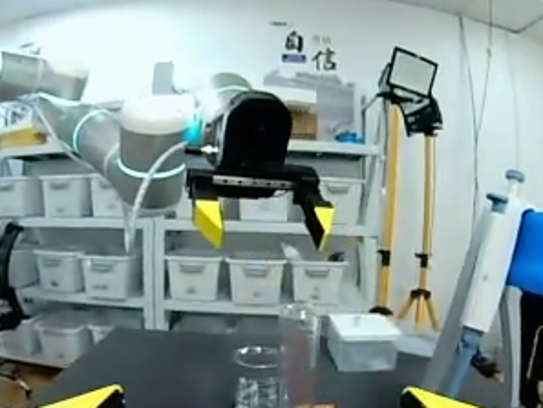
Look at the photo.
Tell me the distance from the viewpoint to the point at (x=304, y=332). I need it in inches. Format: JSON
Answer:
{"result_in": 6.6}
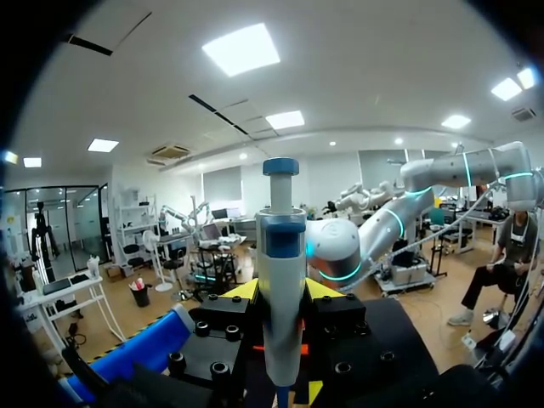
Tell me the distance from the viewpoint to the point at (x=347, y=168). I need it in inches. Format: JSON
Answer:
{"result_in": 190.9}
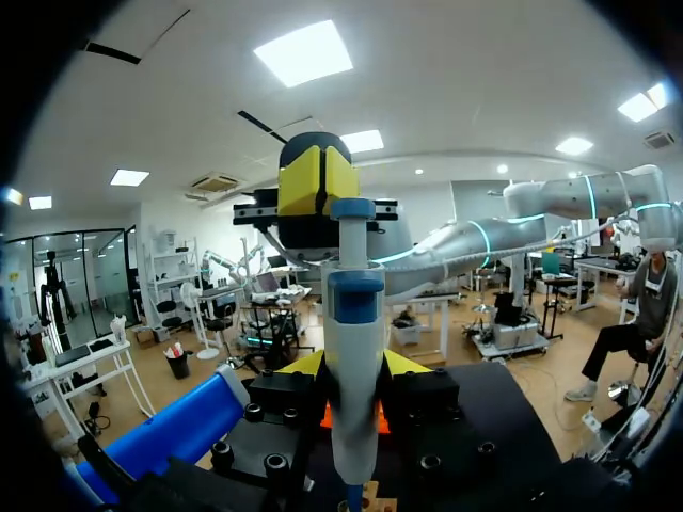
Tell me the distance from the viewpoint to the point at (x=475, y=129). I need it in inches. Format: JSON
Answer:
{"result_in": 90.8}
